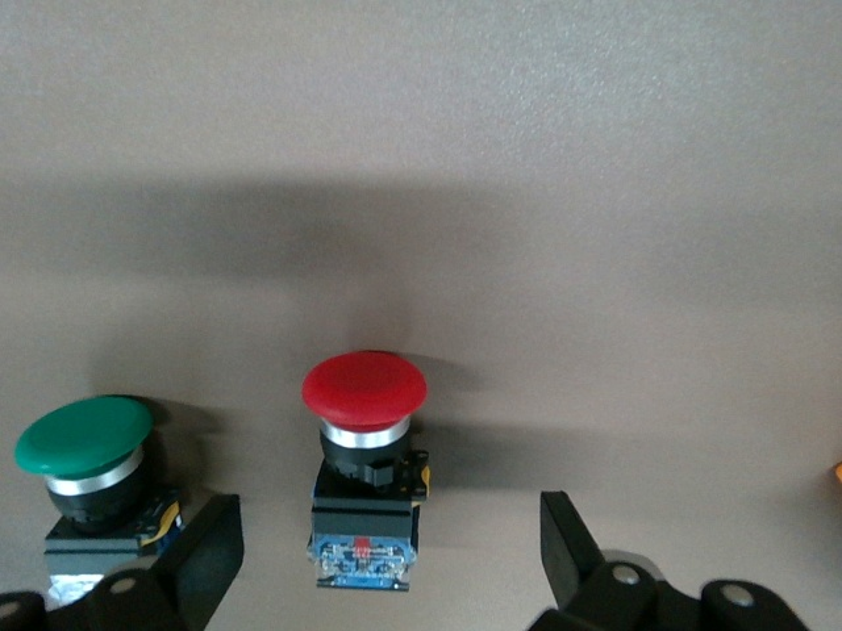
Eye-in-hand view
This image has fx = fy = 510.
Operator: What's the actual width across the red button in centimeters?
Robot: 3.8
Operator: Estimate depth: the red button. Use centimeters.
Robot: 15.5
